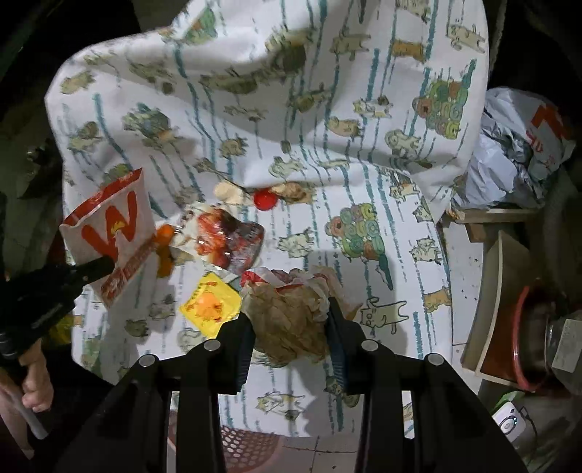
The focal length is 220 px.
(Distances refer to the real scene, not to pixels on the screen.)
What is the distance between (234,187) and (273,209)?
2.34 inches

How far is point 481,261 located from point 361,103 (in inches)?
17.33

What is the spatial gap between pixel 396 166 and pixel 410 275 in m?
0.145

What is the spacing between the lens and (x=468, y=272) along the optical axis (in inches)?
14.56

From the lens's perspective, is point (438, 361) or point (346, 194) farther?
point (346, 194)

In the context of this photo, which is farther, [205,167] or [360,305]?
[205,167]

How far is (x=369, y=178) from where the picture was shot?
0.882 feet

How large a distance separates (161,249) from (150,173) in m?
0.105

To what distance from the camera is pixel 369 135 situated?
0.236 metres

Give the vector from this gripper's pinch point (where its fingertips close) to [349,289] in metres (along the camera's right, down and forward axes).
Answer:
(0.060, 0.010, 0.094)

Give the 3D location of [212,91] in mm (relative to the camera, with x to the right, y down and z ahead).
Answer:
(-73, -143, 163)

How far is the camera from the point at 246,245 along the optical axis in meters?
0.238

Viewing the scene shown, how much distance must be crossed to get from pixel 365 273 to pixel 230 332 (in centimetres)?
17.8

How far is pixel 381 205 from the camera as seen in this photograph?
264 mm

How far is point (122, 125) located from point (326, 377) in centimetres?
30.9

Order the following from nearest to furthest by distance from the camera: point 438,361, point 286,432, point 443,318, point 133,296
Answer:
point 438,361 → point 286,432 → point 443,318 → point 133,296

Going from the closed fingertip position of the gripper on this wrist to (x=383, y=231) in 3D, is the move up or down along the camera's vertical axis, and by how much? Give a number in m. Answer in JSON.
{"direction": "up", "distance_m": 0.052}

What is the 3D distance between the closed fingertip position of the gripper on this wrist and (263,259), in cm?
12.6

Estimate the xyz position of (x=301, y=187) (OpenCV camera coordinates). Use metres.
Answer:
(0.013, -0.069, 0.264)

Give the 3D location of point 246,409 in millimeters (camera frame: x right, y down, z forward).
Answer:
(-44, 163, 175)

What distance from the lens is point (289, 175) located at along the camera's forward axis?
0.828 ft

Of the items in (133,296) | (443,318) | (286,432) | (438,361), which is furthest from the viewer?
(133,296)

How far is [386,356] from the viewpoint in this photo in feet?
0.219

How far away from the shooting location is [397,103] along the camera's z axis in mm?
196

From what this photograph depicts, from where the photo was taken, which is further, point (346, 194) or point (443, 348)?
point (346, 194)

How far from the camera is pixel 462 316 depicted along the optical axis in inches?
13.18

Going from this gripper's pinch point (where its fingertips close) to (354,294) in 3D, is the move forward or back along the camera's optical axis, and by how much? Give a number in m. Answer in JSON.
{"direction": "forward", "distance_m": 0.091}
